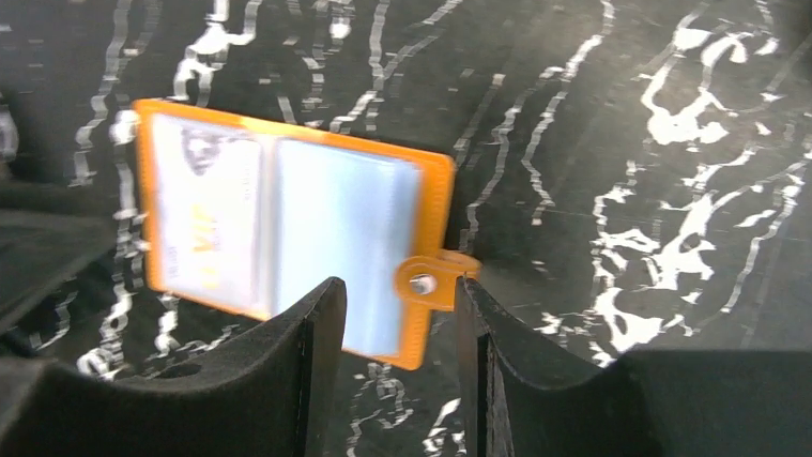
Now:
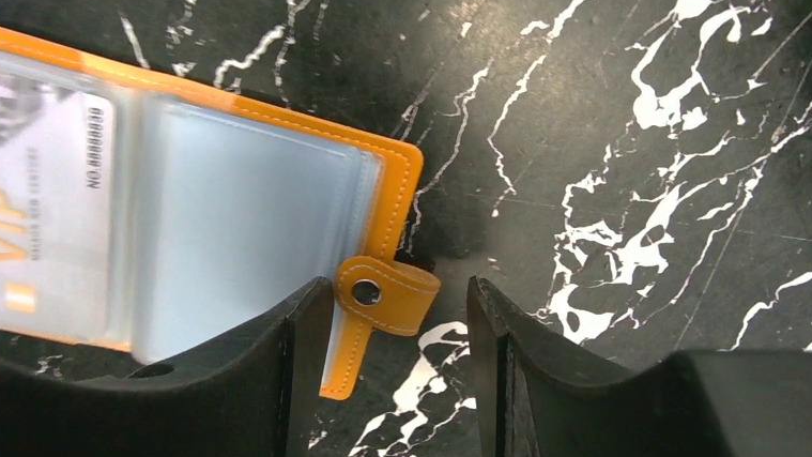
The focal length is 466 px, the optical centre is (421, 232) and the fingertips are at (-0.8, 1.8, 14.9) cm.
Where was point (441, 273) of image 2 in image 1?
[493, 273]
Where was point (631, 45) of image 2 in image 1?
[637, 76]
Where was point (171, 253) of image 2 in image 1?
[287, 245]
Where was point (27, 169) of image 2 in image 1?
[213, 190]
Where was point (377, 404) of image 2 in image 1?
[451, 388]
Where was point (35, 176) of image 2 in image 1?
[216, 194]
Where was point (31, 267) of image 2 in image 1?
[215, 255]
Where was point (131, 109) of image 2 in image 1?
[268, 148]
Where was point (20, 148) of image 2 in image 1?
[210, 177]
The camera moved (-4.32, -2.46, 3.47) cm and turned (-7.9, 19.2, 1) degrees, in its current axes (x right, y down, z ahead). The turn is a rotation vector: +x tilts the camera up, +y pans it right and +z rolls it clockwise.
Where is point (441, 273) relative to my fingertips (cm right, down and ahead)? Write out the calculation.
In image 1: (493, 273)
Lens distortion: small
With the camera's turn undone = (493, 273) rotated by (7.9, -19.2, -1) degrees = (335, 208)
Disparity in x = 335 − 441 = -106 px
Pixels from centre = 335 − 421 = -86 px
Depth = (focal length × move right − pixels from centre × move ahead) ÷ disparity = (466 × (-4.32) − (-86) × 3.47) ÷ (-106) = (-2013.12 − (-298.42)) ÷ (-106) = -1714.7 ÷ (-106) = 16.2 cm
Right of the camera = (x − centre x) × depth ÷ focal length = (441 − 421) × 16.2 ÷ 466 = 0.7 cm
Down from the camera = (y − centre y) × depth ÷ focal length = (273 − 232) × 16.2 ÷ 466 = 1.4 cm
Offset = (right, down, depth) − fingertips = (0.7, 1.4, 16.2) − (-0.8, 1.8, 14.9) = (1.5, -0.4, 1.3) cm
Is that point where the fingertips would close? maybe
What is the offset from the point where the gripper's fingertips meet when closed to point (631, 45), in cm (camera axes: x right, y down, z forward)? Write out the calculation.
In image 1: (637, 76)
Lens distortion: small
With the camera's turn undone = (637, 76) rotated by (7.9, -19.2, -1) degrees = (471, 16)
Disparity in x = 471 − 631 = -160 px
Pixels from centre = 471 − 421 = 50 px
Depth = (focal length × move right − pixels from centre × move ahead) ÷ disparity = (466 × (-4.32) − 50 × 3.47) ÷ (-160) = (-2013.12 − 173.5) ÷ (-160) = -2186.62 ÷ (-160) = 13.7 cm
Right of the camera = (x − centre x) × depth ÷ focal length = (631 − 421) × 13.7 ÷ 466 = 6.2 cm
Down from the camera = (y − centre y) × depth ÷ focal length = (45 − 232) × 13.7 ÷ 466 = -5.5 cm
Offset = (right, down, depth) − fingertips = (6.2, -5.5, 13.7) − (-0.8, 1.8, 14.9) = (7.0, -7.3, -1.2) cm
Is that point where the fingertips would close? no
